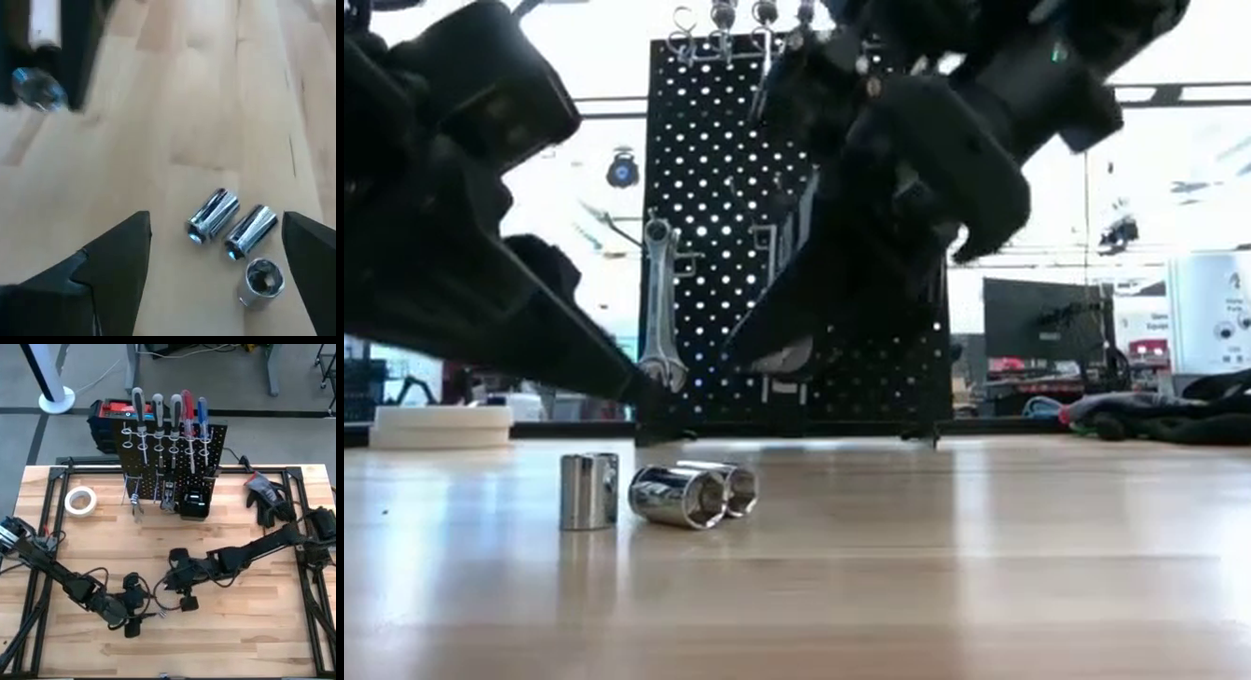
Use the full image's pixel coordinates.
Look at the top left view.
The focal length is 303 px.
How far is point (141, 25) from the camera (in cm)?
28.6
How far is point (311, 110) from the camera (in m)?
0.22
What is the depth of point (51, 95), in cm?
10.8
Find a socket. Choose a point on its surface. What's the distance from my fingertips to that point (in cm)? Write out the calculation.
Where the fingertips would meet: pixel (218, 223), depth ≈ 11.0 cm
Socket: pixel (38, 89), depth ≈ 10.6 cm
Forward = object depth - fingertip depth = 10.6 - 11.0 = -0.4 cm
Right of the fingertips ≈ -6.3 cm
Down from the fingertips ≈ -4.8 cm
Distance = √(forward² + right² + down²) = √((-0.4)² + (-6.3)² + (-4.8)²) = 7.9 cm
